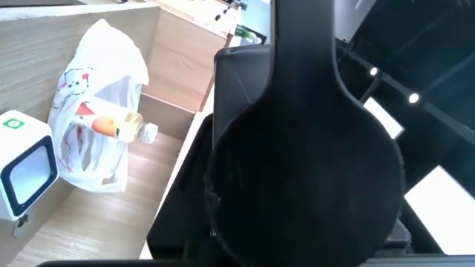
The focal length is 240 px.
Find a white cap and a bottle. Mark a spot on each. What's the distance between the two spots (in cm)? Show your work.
White cap: pixel (149, 130), depth ≈ 46.1 cm
Bottle: pixel (102, 117), depth ≈ 43.3 cm
Difference in the image plane ≈ 7.8 cm
Depth difference = 46.1 − 43.3 = 2.8 cm
Total distance = √(difference in the image plane² + depth difference²) = √(7.8² + 2.8²) = 8.3 cm
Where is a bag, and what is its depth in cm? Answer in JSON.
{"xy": [105, 74], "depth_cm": 41.3}
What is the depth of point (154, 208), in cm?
71.1
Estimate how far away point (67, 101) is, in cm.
40.4
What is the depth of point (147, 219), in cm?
67.3
